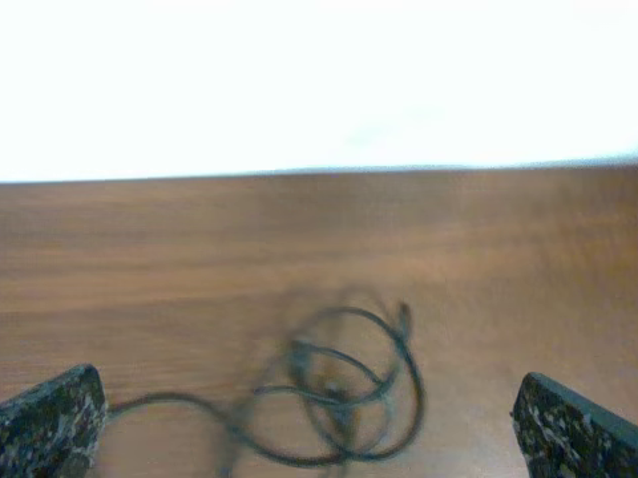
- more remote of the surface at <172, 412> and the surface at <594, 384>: The surface at <594, 384>.
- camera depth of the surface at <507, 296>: 49.5 centimeters.
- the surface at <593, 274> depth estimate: 52.2 centimeters.
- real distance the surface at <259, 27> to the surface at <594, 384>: 49.3 centimeters.
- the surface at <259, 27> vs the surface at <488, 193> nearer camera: The surface at <259, 27>.
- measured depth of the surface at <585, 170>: 58.5 centimeters.
